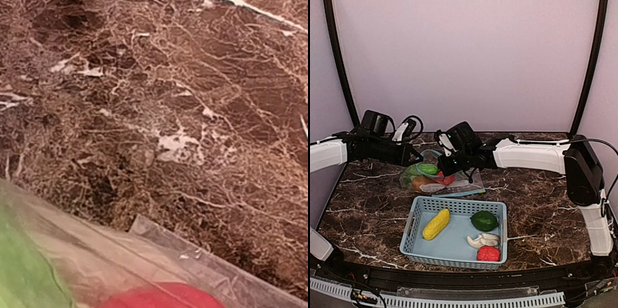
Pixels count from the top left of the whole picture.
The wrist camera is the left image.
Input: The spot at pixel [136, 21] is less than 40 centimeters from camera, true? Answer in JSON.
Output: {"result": true}
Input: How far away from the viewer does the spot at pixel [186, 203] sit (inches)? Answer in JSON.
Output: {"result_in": 9.3}
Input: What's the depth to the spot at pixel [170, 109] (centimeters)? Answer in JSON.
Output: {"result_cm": 27.1}
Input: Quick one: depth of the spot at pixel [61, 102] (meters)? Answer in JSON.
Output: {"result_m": 0.280}
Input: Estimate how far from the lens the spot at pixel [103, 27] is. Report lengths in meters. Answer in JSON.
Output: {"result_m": 0.316}
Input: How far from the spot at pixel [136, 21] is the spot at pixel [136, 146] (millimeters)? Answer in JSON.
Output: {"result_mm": 124}
